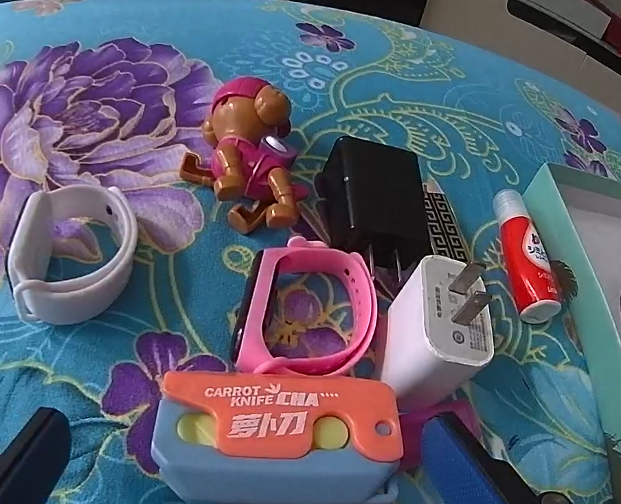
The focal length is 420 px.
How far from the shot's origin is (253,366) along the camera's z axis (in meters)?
0.131

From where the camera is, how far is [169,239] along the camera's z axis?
0.554 ft

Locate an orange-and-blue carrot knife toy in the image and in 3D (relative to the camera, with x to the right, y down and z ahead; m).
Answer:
(277,439), at (-0.008, 0.049, 0.103)

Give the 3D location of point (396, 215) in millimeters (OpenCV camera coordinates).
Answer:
(36, -15, 174)

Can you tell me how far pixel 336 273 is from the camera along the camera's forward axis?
17.5 centimetres

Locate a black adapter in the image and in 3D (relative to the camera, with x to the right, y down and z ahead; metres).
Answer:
(373, 202), at (0.026, -0.021, 0.175)

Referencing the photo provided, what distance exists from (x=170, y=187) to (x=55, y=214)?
0.054 m

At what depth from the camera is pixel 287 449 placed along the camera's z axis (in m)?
0.101

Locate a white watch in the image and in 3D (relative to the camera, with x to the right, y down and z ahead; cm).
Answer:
(73,254), at (-9.7, 0.0, 15.5)

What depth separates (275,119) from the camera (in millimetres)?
185

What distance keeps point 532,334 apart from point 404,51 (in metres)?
0.240

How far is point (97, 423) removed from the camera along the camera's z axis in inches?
4.59

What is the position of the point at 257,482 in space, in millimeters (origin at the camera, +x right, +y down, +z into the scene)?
(-12, 60, 98)

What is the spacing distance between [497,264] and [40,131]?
0.844ft

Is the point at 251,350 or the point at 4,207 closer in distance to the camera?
the point at 251,350

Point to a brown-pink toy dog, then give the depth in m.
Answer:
(253,147), 0.181 m

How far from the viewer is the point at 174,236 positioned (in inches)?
6.70

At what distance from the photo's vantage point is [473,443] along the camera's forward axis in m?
0.092

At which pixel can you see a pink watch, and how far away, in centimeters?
(303, 316), 16.4 centimeters

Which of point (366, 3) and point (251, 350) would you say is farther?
point (366, 3)

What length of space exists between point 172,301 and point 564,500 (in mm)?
142

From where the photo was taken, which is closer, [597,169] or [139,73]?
[139,73]

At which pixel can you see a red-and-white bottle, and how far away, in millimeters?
(526, 260), 188 millimeters
